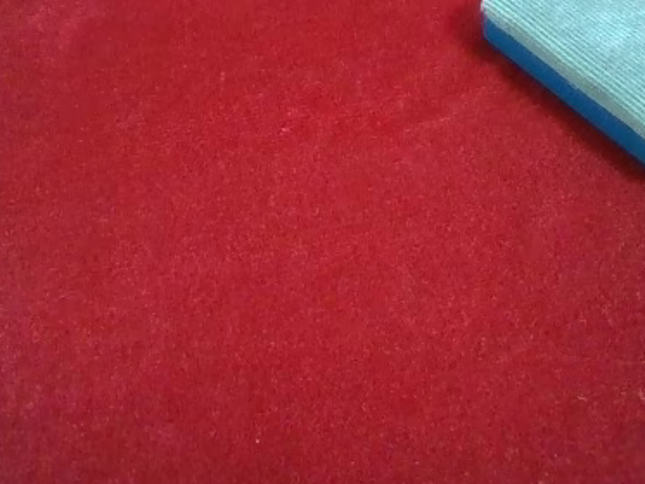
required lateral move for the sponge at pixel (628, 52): Right.
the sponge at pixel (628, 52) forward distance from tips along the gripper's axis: 29.4 cm.
